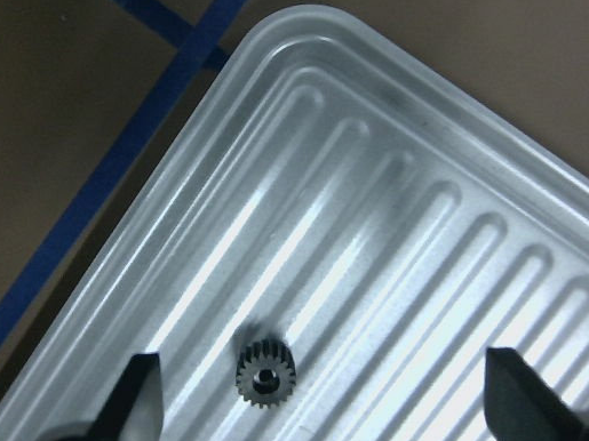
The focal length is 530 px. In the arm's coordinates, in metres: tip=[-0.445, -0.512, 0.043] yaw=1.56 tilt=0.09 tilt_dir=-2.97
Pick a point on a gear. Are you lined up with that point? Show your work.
Gear: at (267, 368)
Spot straight below the gripper: (314, 326)
Error right in the picture ~ -0.018 m
Error up in the picture ~ -0.011 m
Picture right, in the arm's axes = (cos(yaw), sin(yaw)) = (cos(1.56), sin(1.56)) = (0.011, 1.000)
Picture up, in the arm's axes = (-sin(yaw), cos(yaw)) = (-1.000, 0.011)
Move = error right * picture right + error up * picture up = -0.018 * (0.011, 1.000) + (-0.011) * (-1.000, 0.011) = (0.011, -0.018) m
Target = tip + move = (-0.445, -0.512) + (0.011, -0.018) = (-0.434, -0.530) m
Distance to move = sqrt(0.011**2 + (-0.018)**2) = 0.021 m
Lined up (within 0.02 m)? 0.021 >= 0.02, so no
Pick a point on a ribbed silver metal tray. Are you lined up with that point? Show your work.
Ribbed silver metal tray: at (340, 206)
Spot straight below the gripper: (314, 326)
Error right in the picture ~ 0.010 m
Error up in the picture ~ 0.044 m
Picture right, in the arm's axes = (cos(yaw), sin(yaw)) = (cos(1.56), sin(1.56)) = (0.011, 1.000)
Picture up, in the arm's axes = (-sin(yaw), cos(yaw)) = (-1.000, 0.011)
Move = error right * picture right + error up * picture up = 0.010 * (0.011, 1.000) + 0.044 * (-1.000, 0.011) = (-0.044, 0.010) m
Target = tip + move = (-0.445, -0.512) + (-0.044, 0.010) = (-0.489, -0.502) m
Distance to move = sqrt((-0.044)**2 + 0.010**2) = 0.045 m
Lined up (within 0.02 m)? 0.045 >= 0.02, so no
